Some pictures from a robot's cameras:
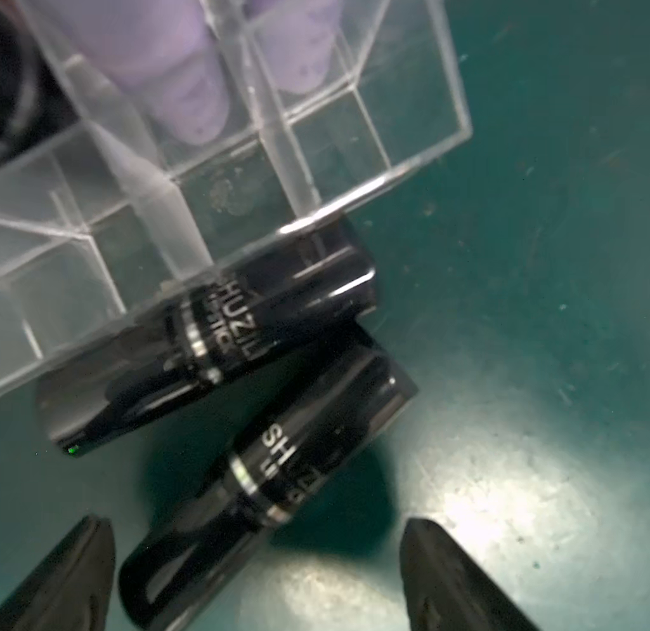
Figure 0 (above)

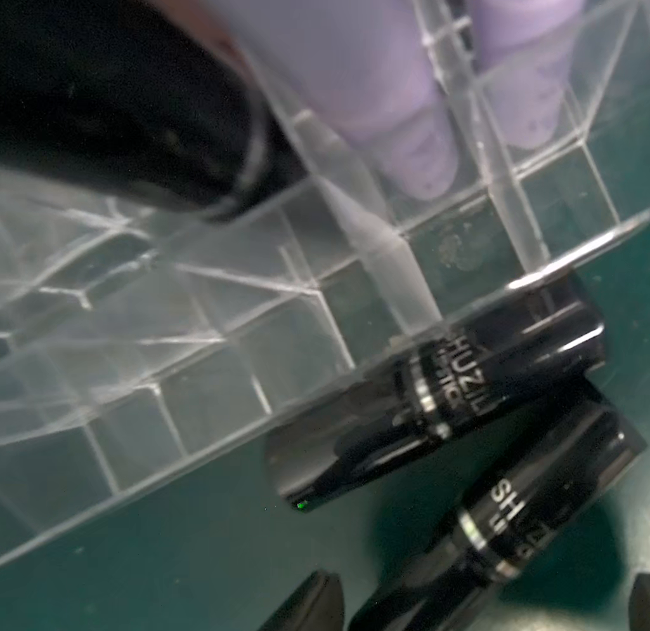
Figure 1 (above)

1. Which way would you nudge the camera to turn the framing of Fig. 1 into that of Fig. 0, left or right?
Right
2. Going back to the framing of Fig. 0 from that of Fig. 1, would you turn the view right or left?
Right
